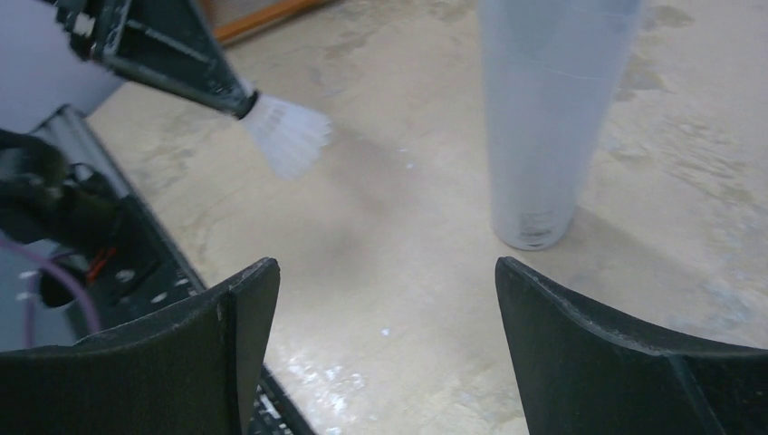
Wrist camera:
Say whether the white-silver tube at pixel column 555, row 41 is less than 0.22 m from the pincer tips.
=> yes
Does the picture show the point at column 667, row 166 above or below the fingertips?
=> above
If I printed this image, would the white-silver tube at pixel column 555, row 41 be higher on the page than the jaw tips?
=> yes
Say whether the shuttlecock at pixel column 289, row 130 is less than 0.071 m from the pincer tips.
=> no
